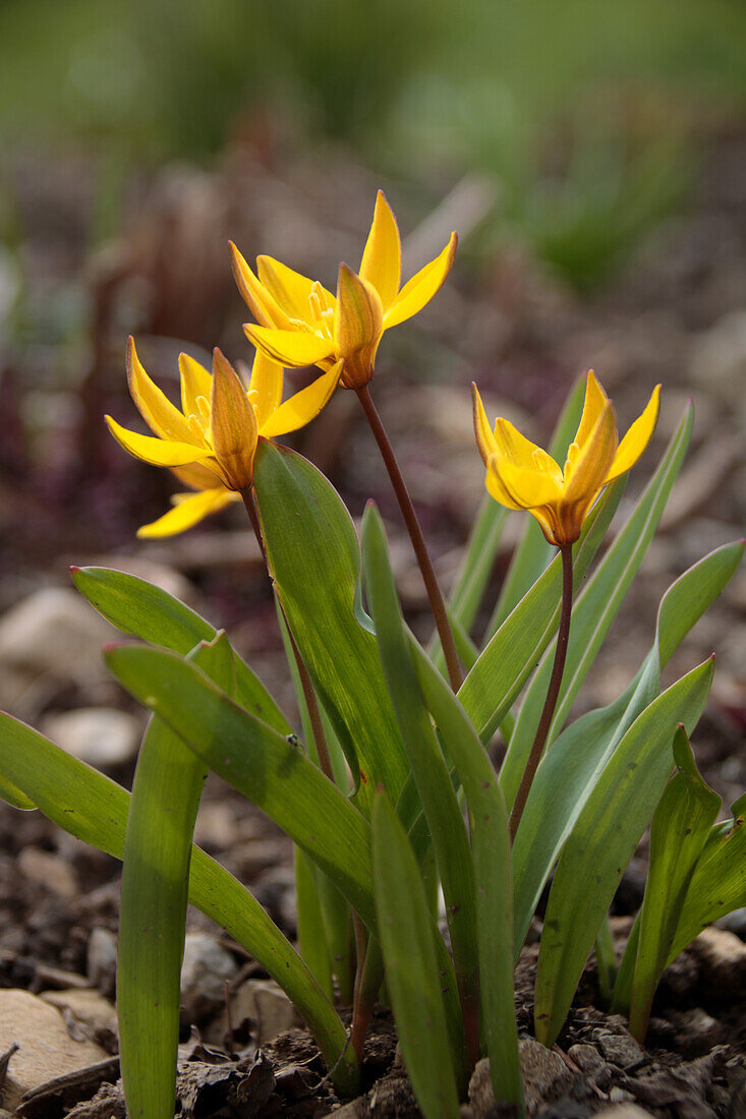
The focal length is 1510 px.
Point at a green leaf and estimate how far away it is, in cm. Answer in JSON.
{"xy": [425, 767], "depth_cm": 37.0}
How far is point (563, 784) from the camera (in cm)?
42.3
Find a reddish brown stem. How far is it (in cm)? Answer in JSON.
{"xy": [413, 537], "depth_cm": 39.2}
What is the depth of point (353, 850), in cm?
38.3
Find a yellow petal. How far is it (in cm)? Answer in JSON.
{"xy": [232, 425], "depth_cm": 37.5}
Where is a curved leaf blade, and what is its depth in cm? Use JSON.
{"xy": [610, 845], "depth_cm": 39.8}
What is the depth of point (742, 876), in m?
0.410
